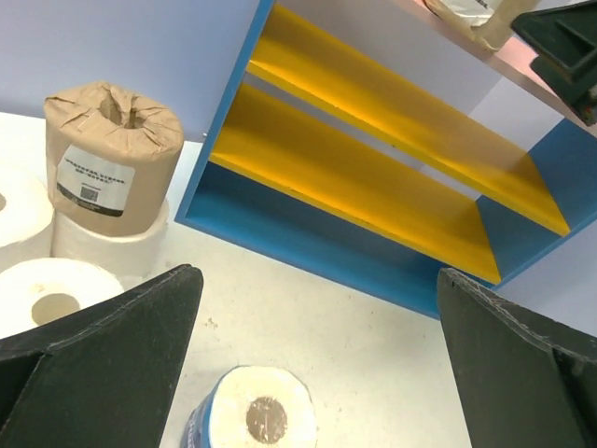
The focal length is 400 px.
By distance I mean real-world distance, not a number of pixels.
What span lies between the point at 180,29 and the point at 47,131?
29.3 centimetres

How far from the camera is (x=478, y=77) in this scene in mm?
867

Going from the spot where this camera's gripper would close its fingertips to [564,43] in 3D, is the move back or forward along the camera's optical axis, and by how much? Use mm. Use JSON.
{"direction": "forward", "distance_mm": 143}

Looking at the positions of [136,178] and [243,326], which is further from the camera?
[243,326]

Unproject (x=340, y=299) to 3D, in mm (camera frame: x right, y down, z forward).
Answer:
(70, 122, 651)

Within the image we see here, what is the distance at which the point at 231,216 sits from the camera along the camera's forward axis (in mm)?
649

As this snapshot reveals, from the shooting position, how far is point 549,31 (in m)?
0.301

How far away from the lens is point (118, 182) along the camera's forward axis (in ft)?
1.235

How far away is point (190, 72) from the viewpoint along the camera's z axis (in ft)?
2.086

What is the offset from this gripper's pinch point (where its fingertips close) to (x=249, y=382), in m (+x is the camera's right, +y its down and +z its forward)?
(-0.052, 0.129, 0.231)

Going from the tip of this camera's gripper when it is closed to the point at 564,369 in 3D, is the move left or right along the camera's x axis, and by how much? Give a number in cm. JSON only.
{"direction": "right", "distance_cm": 3.8}

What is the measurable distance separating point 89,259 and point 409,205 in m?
0.459

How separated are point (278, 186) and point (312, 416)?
285mm

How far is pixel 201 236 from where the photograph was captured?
60.9cm

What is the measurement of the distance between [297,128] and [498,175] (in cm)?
30.9

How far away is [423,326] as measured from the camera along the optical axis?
693 mm

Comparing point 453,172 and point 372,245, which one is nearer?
point 453,172

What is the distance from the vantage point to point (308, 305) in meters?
0.613

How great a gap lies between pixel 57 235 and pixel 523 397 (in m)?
0.463

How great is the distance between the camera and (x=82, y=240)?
16.75 inches

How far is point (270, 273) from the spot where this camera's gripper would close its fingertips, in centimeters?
47.7

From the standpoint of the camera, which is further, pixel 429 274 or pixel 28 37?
pixel 429 274

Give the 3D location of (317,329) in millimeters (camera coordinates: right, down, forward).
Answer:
(29, 154, 592)

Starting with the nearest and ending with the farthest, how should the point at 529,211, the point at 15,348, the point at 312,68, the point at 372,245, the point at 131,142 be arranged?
the point at 15,348, the point at 131,142, the point at 312,68, the point at 529,211, the point at 372,245

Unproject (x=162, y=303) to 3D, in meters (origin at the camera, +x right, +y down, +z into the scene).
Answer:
(-0.039, 0.023, 0.120)

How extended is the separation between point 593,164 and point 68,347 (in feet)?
2.192

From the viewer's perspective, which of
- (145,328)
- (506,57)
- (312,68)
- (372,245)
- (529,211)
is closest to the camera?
(145,328)
